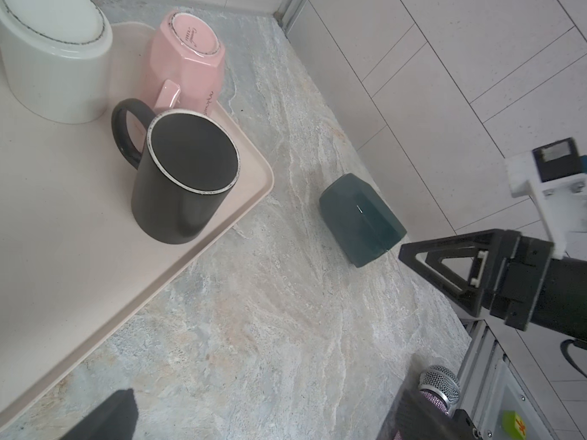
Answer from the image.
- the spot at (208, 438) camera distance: 23.7 centimeters
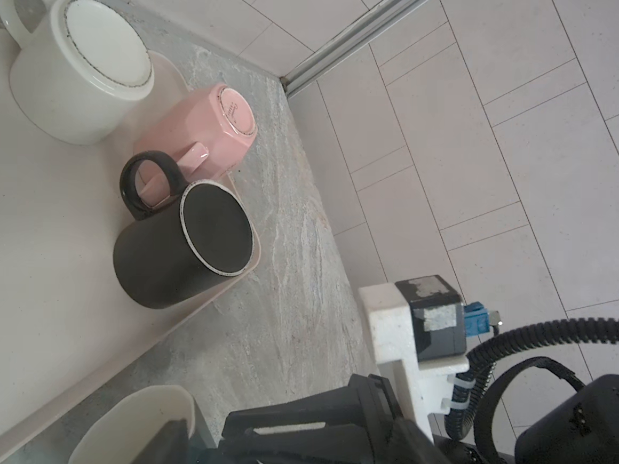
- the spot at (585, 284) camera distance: 55.3 centimeters
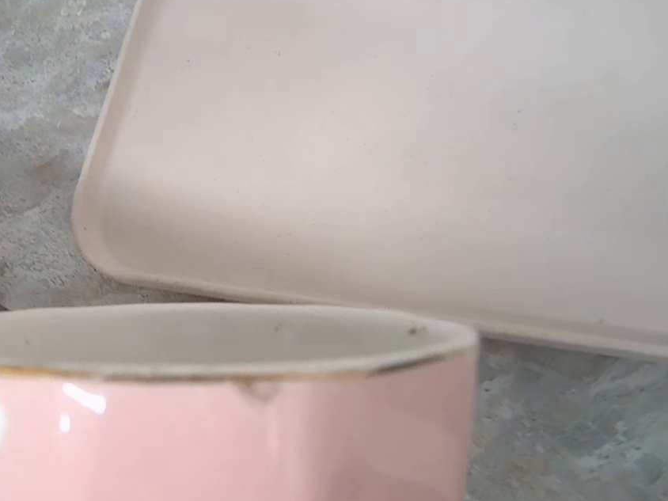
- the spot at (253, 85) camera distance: 26.0 centimeters
